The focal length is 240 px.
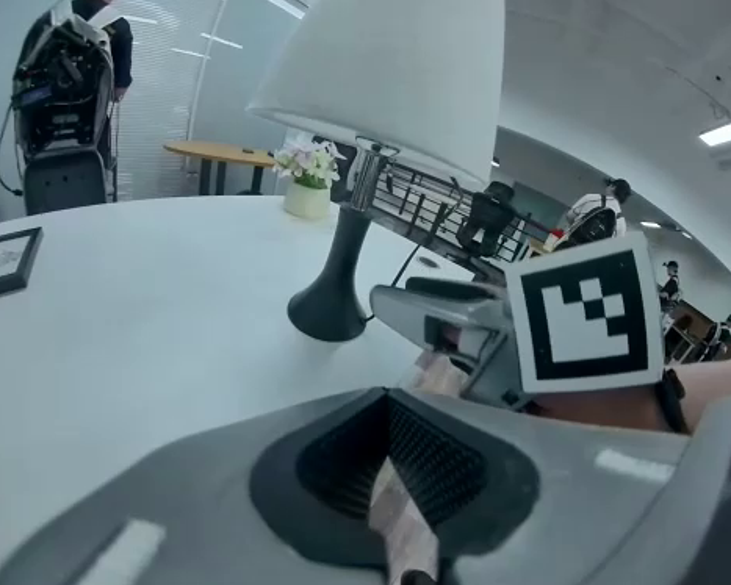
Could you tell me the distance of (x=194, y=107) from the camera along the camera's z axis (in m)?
1.399

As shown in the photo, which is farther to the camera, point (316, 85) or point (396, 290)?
point (396, 290)

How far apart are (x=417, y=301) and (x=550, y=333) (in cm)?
9.3

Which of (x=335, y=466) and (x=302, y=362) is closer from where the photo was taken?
(x=335, y=466)

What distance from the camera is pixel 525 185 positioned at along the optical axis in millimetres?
2844

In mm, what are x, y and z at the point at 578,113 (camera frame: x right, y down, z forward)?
(2802, -2341, 1894)

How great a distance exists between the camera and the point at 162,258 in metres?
0.259

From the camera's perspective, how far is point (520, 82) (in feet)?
6.621

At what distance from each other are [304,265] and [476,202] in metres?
2.400

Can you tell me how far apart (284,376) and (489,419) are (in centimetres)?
16.9

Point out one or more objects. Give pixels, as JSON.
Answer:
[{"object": "person", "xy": [121, 44]}]

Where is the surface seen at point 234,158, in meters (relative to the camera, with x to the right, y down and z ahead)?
(-0.797, -0.780, 1.190)

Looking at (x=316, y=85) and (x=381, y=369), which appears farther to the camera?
(x=381, y=369)

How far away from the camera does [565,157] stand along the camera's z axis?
2341 millimetres

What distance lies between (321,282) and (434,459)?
0.200 meters

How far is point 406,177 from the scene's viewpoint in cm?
334.4

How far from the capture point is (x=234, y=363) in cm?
18.9

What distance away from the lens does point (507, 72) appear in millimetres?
2015
